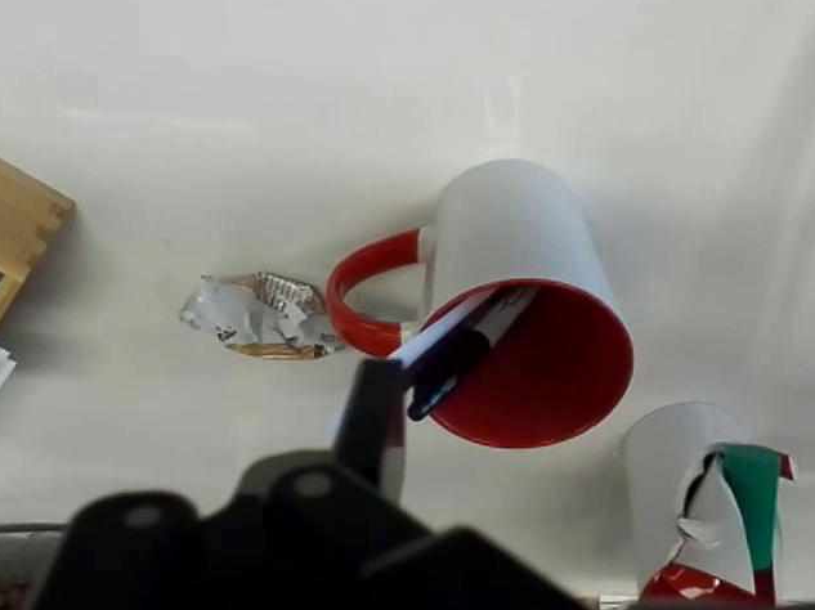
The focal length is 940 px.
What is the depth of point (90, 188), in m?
0.452
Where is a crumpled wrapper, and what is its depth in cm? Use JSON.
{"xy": [262, 317], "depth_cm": 46.3}
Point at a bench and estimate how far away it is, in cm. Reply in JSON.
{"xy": [223, 22], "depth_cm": 40.6}
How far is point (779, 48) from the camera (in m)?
0.416
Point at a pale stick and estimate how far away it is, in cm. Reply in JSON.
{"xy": [433, 333], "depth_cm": 37.0}
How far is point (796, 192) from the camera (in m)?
0.458
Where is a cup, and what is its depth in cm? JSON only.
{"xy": [514, 236], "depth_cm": 38.3}
